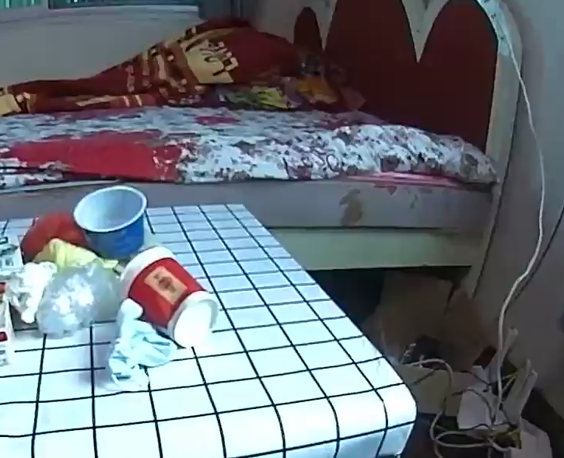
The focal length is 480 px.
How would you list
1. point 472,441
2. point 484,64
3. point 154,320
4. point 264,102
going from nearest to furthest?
point 154,320 < point 472,441 < point 484,64 < point 264,102

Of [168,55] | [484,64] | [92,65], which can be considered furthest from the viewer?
[92,65]

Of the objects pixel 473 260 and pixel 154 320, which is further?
pixel 473 260

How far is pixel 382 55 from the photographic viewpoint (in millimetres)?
1568

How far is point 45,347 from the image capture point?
38.3cm

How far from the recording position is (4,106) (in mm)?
1360

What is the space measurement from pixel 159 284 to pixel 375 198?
683 millimetres

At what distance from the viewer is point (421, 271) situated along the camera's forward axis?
1.202m

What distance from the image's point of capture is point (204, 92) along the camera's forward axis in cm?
163.7

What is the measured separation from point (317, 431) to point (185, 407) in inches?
4.02

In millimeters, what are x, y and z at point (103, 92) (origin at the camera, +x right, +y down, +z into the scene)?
(-625, -527, 1636)

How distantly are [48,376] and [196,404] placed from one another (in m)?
0.131

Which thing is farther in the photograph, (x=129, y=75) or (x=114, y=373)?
(x=129, y=75)

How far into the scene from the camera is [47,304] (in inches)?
15.40

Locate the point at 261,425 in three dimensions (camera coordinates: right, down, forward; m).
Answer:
(-0.011, 0.142, 0.326)

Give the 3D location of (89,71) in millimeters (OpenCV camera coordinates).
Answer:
(-837, -764, 2009)

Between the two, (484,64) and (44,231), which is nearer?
(44,231)

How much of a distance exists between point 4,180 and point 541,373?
1.240m

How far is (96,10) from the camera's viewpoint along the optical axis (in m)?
1.969

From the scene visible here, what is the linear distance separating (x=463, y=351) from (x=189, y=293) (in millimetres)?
862

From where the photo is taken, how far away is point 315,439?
1.093ft

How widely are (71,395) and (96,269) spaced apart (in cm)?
13.7

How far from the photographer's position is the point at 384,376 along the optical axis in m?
0.397
